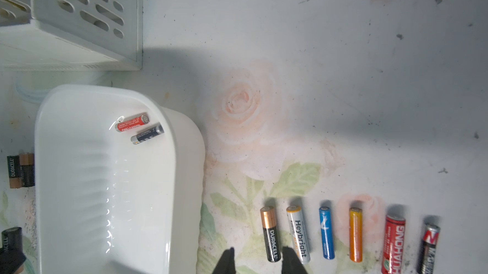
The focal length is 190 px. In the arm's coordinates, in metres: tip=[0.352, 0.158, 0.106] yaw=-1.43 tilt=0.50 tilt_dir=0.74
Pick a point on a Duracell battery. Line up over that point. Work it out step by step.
Duracell battery: at (268, 219)
Where the gripper would land: (280, 197)
Error right in the image ≈ -0.009 m
Error up in the image ≈ -0.017 m
Image right, in the arm's axes = (cos(yaw), sin(yaw)) = (cos(-1.43), sin(-1.43)) = (0.140, -0.990)
Image up, in the arm's axes = (-sin(yaw), cos(yaw)) = (0.990, 0.140)
Move = error right × image right + error up × image up = -0.009 × (0.140, -0.990) + (-0.017) × (0.990, 0.140) = (-0.018, 0.007) m
New position = tip + move = (0.352, 0.158) + (-0.018, 0.007) = (0.334, 0.165) m
Length of the move = √((-0.018)² + 0.007²) = 0.019 m
Lined up already (within 0.02 m)? 0.019 < 0.02, so yes
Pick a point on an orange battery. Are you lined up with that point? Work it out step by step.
Orange battery: at (354, 213)
Where the gripper would land: (280, 197)
Error right in the image ≈ 0.065 m
Error up in the image ≈ -0.005 m
Image right, in the arm's axes = (cos(yaw), sin(yaw)) = (cos(-1.43), sin(-1.43)) = (0.140, -0.990)
Image up, in the arm's axes = (-sin(yaw), cos(yaw)) = (0.990, 0.140)
Move = error right × image right + error up × image up = 0.065 × (0.140, -0.990) + (-0.005) × (0.990, 0.140) = (0.004, -0.065) m
New position = tip + move = (0.352, 0.158) + (0.004, -0.065) = (0.356, 0.093) m
Length of the move = √(0.004² + (-0.065)²) = 0.065 m
Lined up (within 0.02 m)? 0.065 ≥ 0.02, so no
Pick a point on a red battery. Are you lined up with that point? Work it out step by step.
Red battery: at (139, 120)
Where the gripper would land: (280, 197)
Error right in the image ≈ -0.161 m
Error up in the image ≈ 0.072 m
Image right, in the arm's axes = (cos(yaw), sin(yaw)) = (cos(-1.43), sin(-1.43)) = (0.140, -0.990)
Image up, in the arm's axes = (-sin(yaw), cos(yaw)) = (0.990, 0.140)
Move = error right × image right + error up × image up = -0.161 × (0.140, -0.990) + 0.072 × (0.990, 0.140) = (0.049, 0.169) m
New position = tip + move = (0.352, 0.158) + (0.049, 0.169) = (0.401, 0.327) m
Length of the move = √(0.049² + 0.169²) = 0.176 m
Lined up (within 0.02 m)? 0.176 ≥ 0.02, so no
